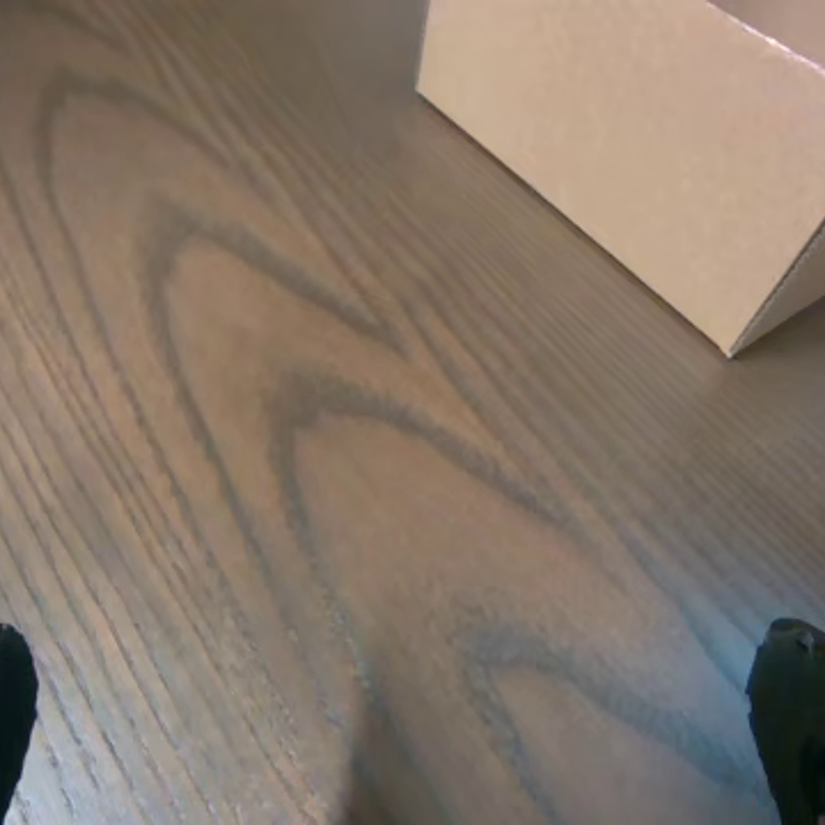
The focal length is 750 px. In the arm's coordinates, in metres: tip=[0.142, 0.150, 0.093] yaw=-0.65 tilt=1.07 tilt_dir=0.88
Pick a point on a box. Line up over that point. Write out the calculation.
Box: at (748, 136)
Going straight down, the gripper lands at: (353, 810)
Error right in the image: about 0.113 m
Error up in the image: about 0.174 m
Image right, in the arm's axes = (cos(yaw), sin(yaw)) = (cos(-0.65), sin(-0.65)) = (0.796, -0.605)
Image up, in the arm's axes = (-sin(yaw), cos(yaw)) = (0.605, 0.796)
Move = error right * image right + error up * image up = 0.113 * (0.796, -0.605) + 0.174 * (0.605, 0.796) = (0.195, 0.070) m
Target = tip + move = (0.142, 0.150) + (0.195, 0.070) = (0.337, 0.220) m
Distance to move = sqrt(0.195^2 + 0.070^2) = 0.207 m
Lined up to begin with (within 0.02 m)? 0.207 >= 0.02, so no
